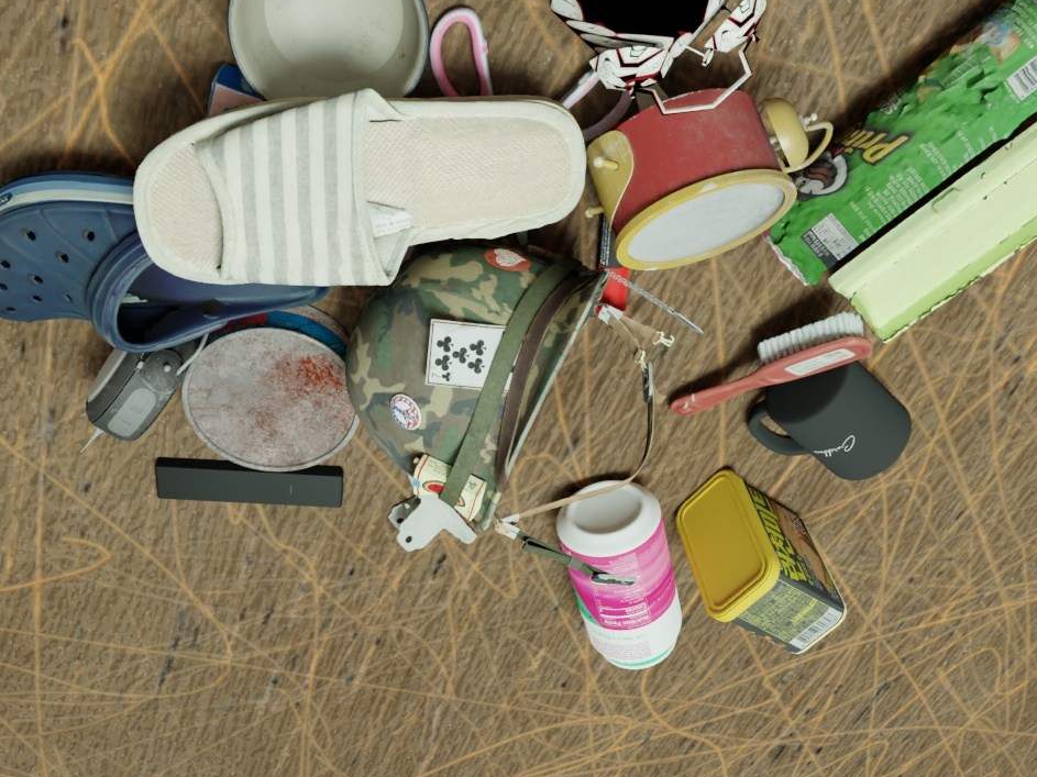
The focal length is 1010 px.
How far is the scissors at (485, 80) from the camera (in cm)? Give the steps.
Edge pixels: (430, 38), (610, 128)
Actual span across the view ~ 13.5 cm
Apparent span = sqrt((610 - 430)**2 + (128 - 38)**2) = 201 px
Depth = focal length * actual span / apparent span = 1010 * 13.5 / 201 = 67.8 cm
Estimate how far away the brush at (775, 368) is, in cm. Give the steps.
Edge pixels: (669, 407), (869, 340)
Actual span across the view ~ 16.4 cm
Apparent span = sqrt((869 - 669)**2 + (407 - 340)**2) = 211 px
Depth = focal length * actual span / apparent span = 1010 * 16.4 / 211 = 78.5 cm
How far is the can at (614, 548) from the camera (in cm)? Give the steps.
Edge pixels: (601, 494), (651, 666)
Actual span across the view ~ 15.7 cm
Apparent span = sqrt((651 - 601)**2 + (666 - 494)**2) = 179 px
Depth = focal length * actual span / apparent span = 1010 * 15.7 / 179 = 88.6 cm
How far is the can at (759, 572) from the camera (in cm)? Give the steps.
Edge pixels: (709, 477), (801, 653)
Actual span across the view ~ 16.9 cm
Apparent span = sqrt((801 - 709)**2 + (653 - 477)**2) = 199 px
Depth = focal length * actual span / apparent span = 1010 * 16.9 / 199 = 85.8 cm
